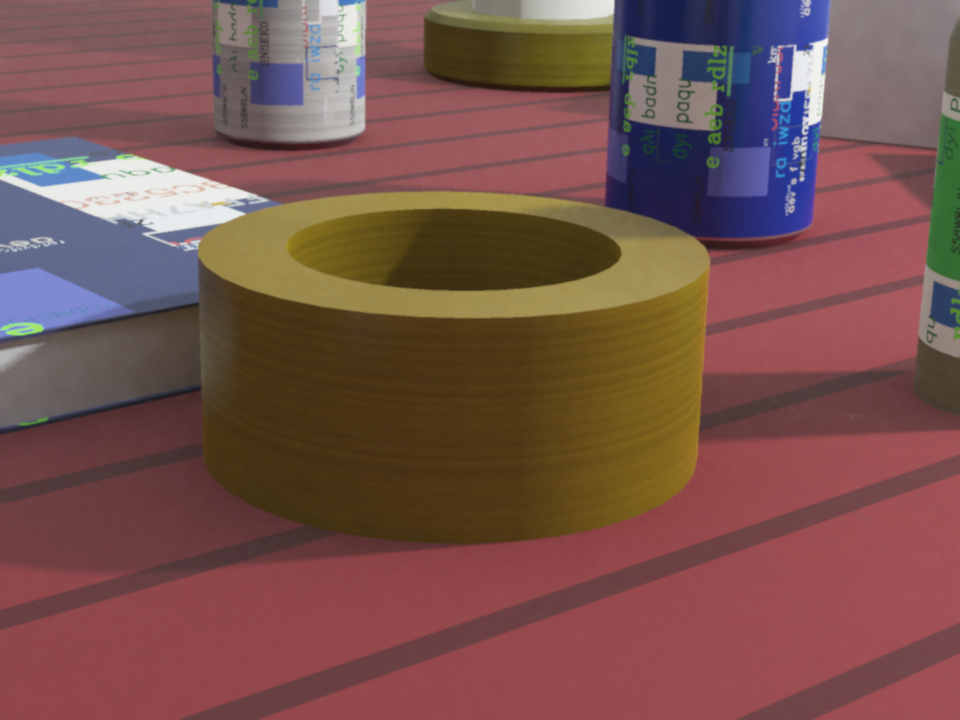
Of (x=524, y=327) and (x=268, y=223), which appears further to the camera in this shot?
(x=268, y=223)

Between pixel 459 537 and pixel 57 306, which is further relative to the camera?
pixel 57 306

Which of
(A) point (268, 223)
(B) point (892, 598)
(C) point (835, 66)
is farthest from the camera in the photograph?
(C) point (835, 66)

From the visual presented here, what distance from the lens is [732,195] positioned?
58.8 cm

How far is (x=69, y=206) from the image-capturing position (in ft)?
1.75

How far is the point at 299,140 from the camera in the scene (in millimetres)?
741

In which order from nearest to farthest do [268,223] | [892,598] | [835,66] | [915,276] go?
[892,598], [268,223], [915,276], [835,66]

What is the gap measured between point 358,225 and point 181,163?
1.010ft

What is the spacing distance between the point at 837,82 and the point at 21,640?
56.8cm

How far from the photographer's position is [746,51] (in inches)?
22.57

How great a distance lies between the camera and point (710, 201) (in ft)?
1.93

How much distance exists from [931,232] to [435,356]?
16.0cm

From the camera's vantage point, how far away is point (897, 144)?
31.06 inches

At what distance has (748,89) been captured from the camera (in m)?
0.58

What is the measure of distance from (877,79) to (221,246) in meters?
0.47

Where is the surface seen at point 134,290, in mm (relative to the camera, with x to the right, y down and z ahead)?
(-88, -18, 446)

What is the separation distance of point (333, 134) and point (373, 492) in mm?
413

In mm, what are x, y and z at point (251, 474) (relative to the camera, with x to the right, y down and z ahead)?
(-48, 24, 371)

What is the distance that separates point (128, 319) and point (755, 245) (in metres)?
0.25

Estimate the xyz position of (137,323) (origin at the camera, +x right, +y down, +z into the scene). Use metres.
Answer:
(-0.084, -0.009, 0.429)

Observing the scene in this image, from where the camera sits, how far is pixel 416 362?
1.132ft

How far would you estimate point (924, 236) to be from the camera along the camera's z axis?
24.52 inches
